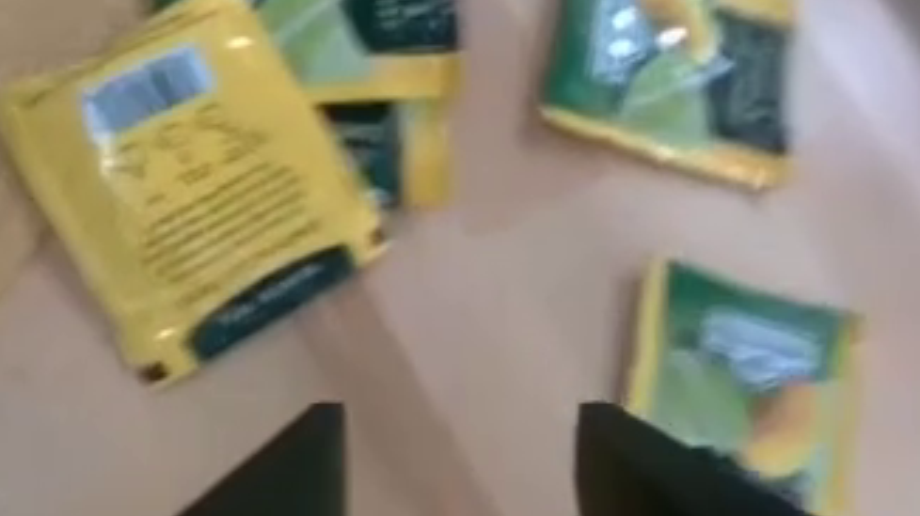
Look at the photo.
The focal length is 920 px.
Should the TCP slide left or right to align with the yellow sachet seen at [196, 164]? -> I'm going with left.
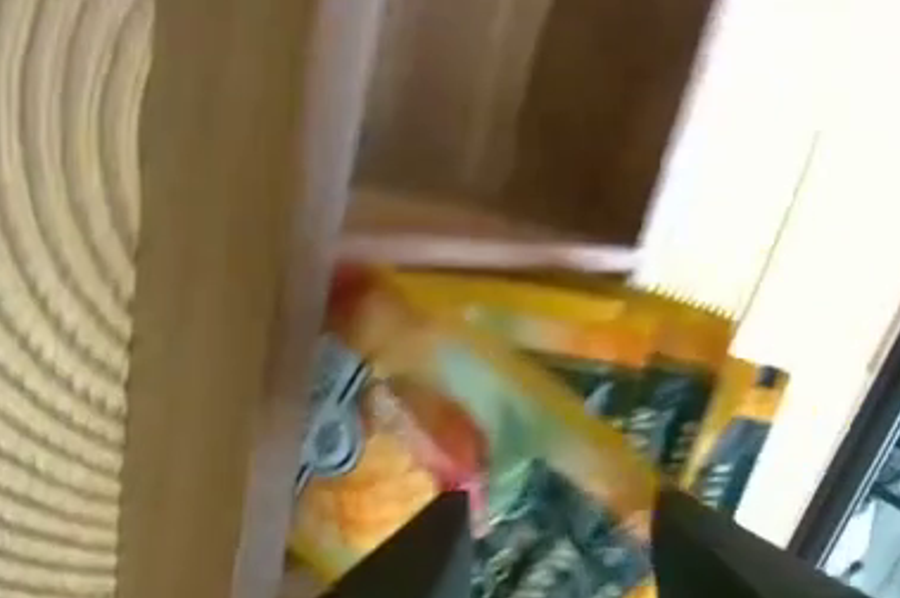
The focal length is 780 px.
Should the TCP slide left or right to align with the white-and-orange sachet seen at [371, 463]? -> I'm going with left.
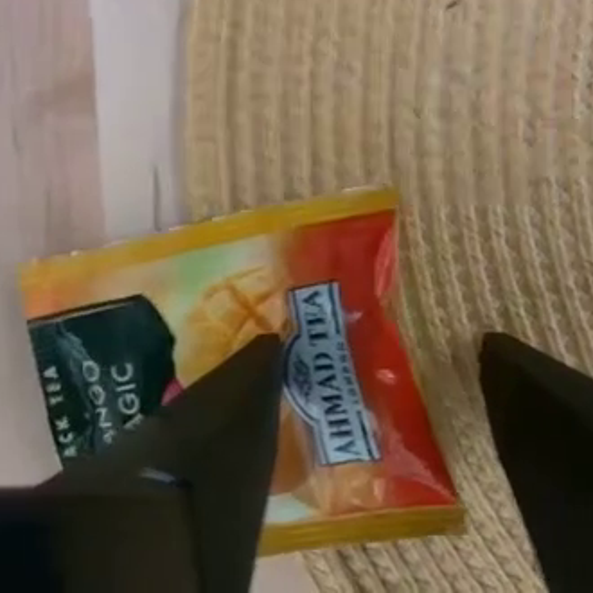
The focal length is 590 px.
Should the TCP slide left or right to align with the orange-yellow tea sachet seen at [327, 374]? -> I'm going with left.
